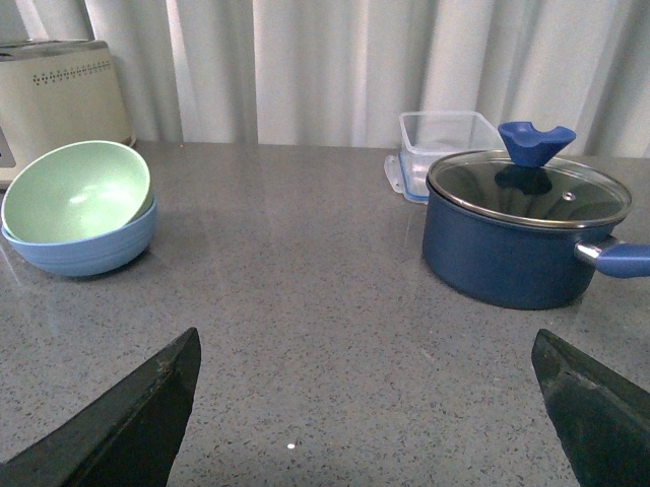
From where the picture was taken, the dark blue pot at (514,237) is about 12.5 inches away.
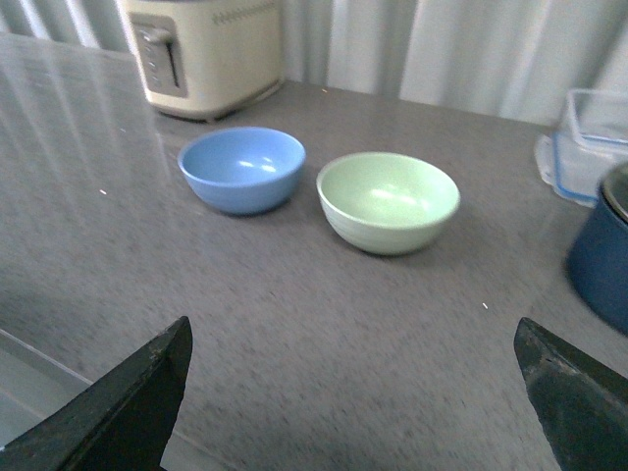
From where the picture was taken, the point at (211,181) is about 17.8 inches away.
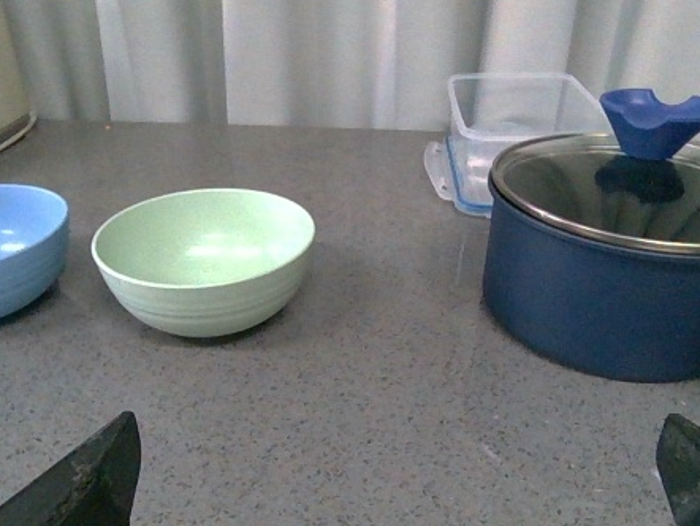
From where the picture was taken, the dark blue pot at (635,273) is about 12.6 inches away.
